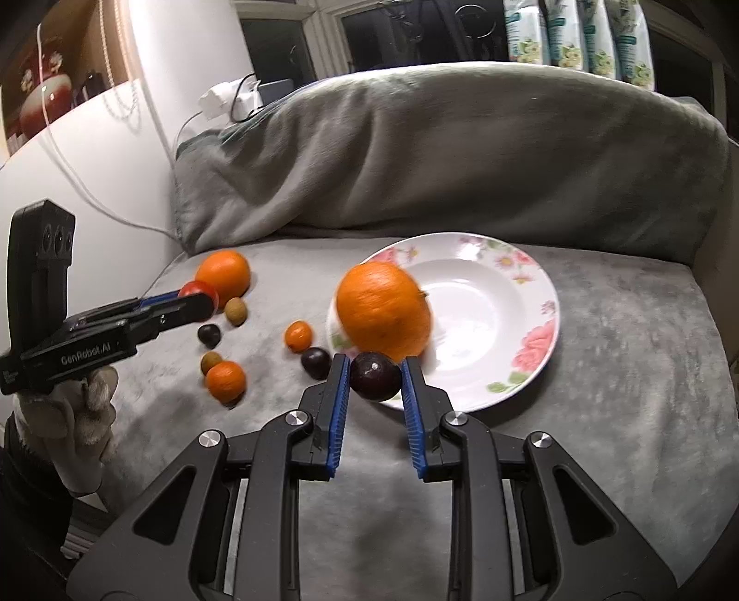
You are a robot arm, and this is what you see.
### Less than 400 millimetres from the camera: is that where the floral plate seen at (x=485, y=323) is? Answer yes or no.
Yes.

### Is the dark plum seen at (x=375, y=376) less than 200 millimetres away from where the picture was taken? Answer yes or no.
Yes.

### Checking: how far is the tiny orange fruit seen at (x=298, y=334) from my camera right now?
Approximately 235 millimetres.

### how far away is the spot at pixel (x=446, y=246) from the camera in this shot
Somewhere near 265 millimetres.

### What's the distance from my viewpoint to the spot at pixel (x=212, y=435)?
Somewhere near 64 millimetres.

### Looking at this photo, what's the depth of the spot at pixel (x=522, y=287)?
210 millimetres or so.

